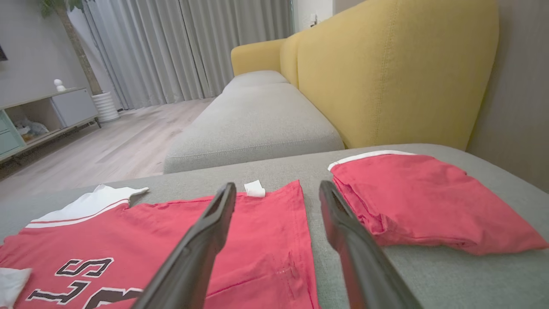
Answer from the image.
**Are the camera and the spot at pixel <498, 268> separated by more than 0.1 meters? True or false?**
true

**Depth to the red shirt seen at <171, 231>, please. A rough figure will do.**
0.25 meters

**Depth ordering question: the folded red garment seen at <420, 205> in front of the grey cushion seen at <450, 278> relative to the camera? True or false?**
false

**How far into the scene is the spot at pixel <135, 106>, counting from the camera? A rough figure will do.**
3.49 meters

